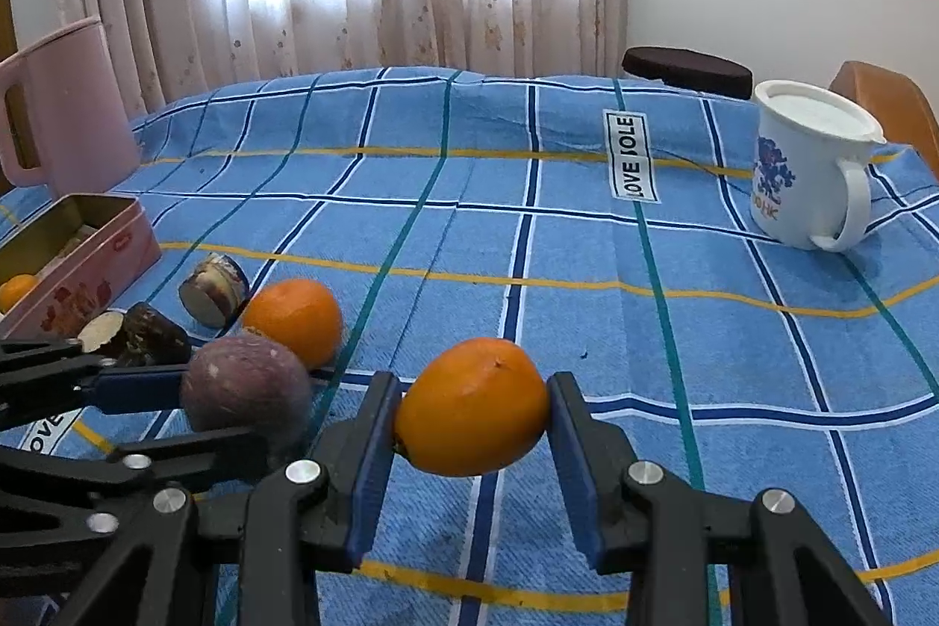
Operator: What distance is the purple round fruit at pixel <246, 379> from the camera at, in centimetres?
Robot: 13.8 cm
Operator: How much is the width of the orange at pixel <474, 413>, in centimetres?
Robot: 3.8 cm
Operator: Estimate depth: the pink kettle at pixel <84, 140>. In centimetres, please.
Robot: 38.3 cm
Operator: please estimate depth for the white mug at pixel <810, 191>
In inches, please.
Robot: 9.1 in
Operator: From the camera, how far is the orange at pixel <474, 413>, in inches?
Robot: 3.9 in
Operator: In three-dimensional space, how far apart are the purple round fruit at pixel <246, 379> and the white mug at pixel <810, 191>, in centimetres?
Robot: 31.9 cm
